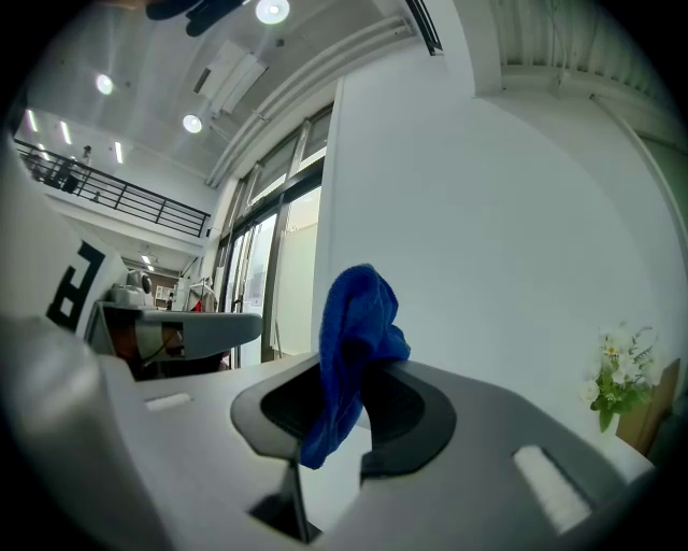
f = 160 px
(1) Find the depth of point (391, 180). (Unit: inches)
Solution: 29.8 inches
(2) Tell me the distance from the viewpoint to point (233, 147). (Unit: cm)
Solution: 285.0 centimeters
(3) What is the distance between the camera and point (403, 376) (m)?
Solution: 0.067 meters
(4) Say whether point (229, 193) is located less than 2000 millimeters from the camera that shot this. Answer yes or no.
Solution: no
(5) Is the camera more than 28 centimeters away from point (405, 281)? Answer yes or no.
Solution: yes
